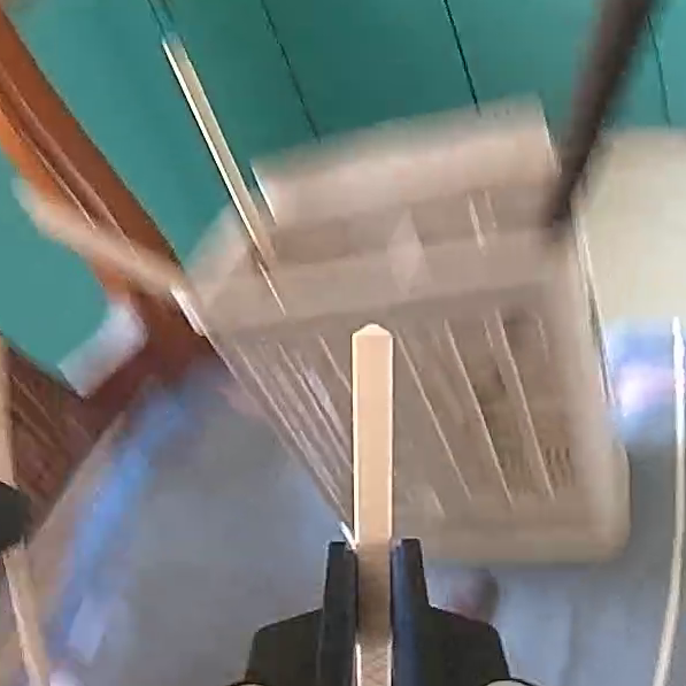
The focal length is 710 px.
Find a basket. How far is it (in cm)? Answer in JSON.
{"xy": [409, 228], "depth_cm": 26.3}
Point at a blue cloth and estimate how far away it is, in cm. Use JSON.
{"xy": [205, 533], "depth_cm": 36.7}
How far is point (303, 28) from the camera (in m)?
1.476
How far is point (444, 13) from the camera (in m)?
1.355
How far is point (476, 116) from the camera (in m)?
1.518
